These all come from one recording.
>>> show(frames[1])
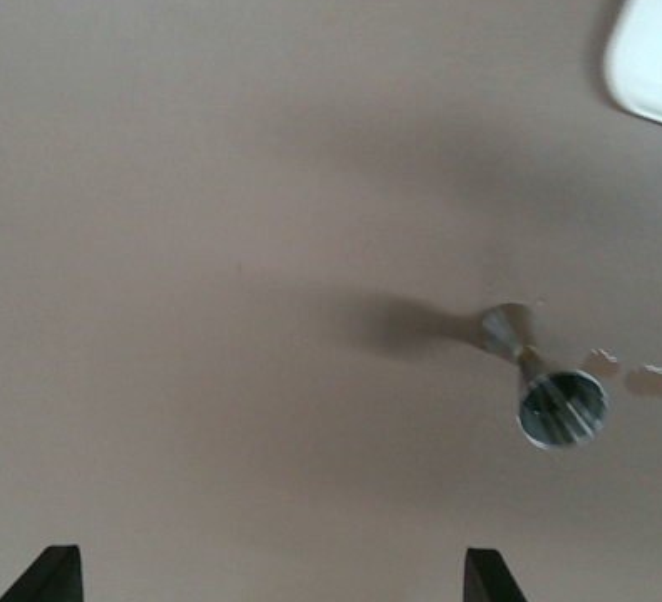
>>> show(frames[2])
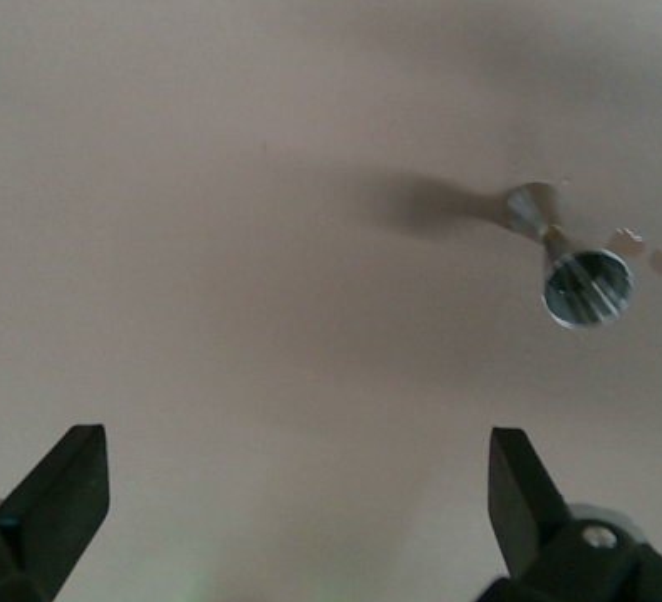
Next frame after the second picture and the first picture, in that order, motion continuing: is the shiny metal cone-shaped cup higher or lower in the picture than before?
Lower.
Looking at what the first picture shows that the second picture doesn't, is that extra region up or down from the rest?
Up.
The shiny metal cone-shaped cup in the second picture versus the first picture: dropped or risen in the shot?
Risen.
